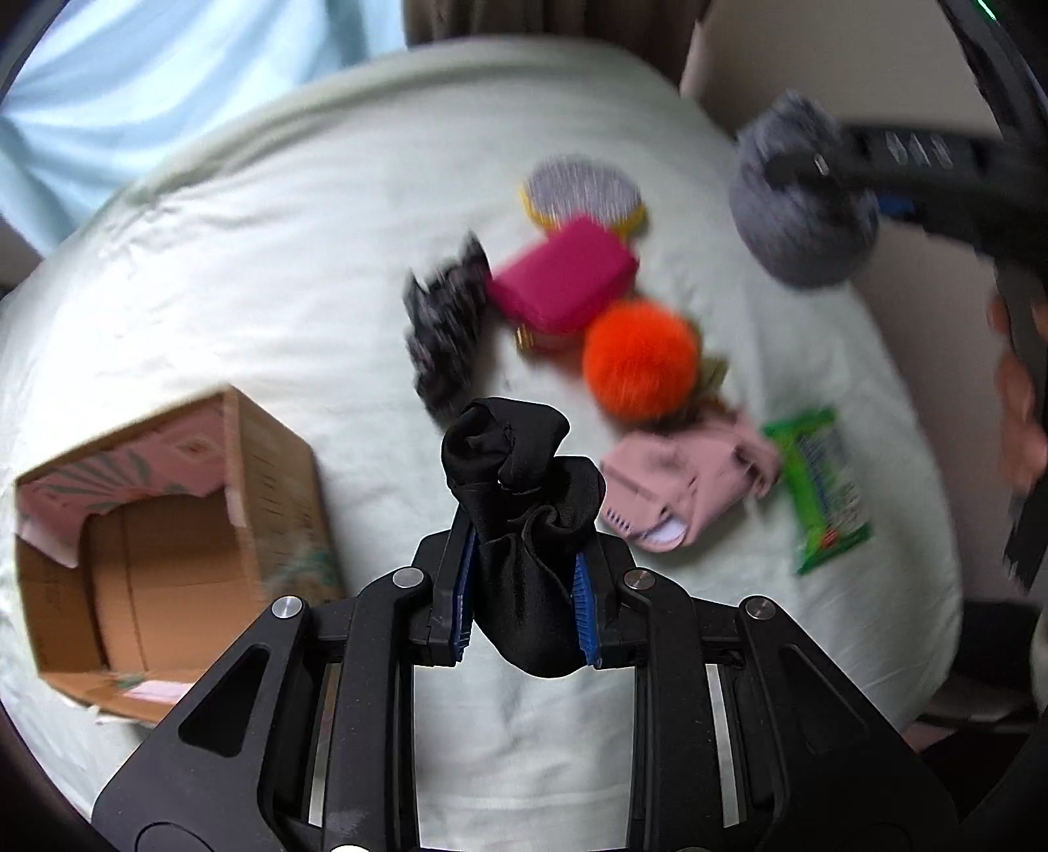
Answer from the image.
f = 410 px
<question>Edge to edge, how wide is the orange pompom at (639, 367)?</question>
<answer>7.2cm</answer>
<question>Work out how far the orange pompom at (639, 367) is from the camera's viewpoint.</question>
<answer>21.6cm</answer>
